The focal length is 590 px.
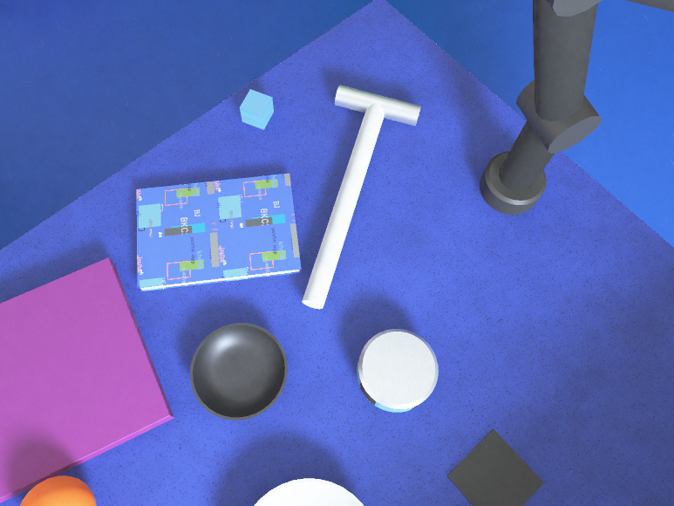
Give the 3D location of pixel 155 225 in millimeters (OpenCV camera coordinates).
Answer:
(-215, -33, 694)

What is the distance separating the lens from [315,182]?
0.736 meters

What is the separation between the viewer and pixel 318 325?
26.27 inches

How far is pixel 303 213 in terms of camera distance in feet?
2.362

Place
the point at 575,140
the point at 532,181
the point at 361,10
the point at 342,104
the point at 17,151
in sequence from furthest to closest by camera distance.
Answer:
the point at 17,151 → the point at 361,10 → the point at 342,104 → the point at 532,181 → the point at 575,140

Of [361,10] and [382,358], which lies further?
[361,10]

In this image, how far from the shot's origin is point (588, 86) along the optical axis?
1.756 m

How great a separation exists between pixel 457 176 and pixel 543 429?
0.316 metres

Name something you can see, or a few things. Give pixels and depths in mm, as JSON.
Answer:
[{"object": "bowl", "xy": [238, 371], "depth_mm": 641}, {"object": "block", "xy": [256, 109], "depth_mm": 738}, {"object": "book", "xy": [215, 232], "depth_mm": 693}, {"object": "hammer", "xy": [352, 181], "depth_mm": 710}]

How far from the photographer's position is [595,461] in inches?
24.47

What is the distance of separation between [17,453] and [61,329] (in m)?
0.129

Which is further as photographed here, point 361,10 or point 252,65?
point 252,65

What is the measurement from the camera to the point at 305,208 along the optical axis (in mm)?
723

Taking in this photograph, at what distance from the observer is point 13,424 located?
59.8cm

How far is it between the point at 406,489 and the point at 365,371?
5.02 inches

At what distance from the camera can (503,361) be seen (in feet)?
2.160

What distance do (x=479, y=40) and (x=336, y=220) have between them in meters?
1.352

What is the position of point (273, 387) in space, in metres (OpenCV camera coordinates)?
(-0.068, 0.145, 0.629)
